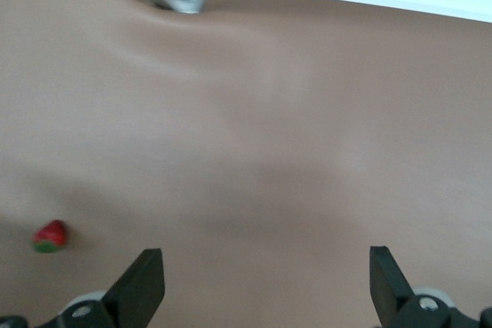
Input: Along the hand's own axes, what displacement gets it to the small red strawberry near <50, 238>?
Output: 0.262 metres left, 0.098 metres down and 0.229 metres forward
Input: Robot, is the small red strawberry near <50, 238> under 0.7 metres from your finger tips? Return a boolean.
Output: true
